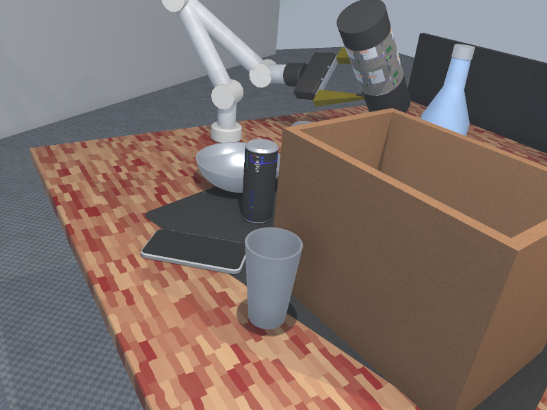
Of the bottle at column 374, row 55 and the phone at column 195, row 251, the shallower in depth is the phone.
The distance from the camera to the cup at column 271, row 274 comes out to 0.531 m.
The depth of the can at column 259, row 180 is 0.754 m.
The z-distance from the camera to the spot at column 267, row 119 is 1.266 m.
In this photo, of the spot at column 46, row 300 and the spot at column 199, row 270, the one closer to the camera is the spot at column 199, row 270.
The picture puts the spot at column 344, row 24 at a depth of 0.836 m.
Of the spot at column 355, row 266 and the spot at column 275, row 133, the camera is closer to the spot at column 355, row 266.
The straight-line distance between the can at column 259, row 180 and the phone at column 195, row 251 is 0.151 m.
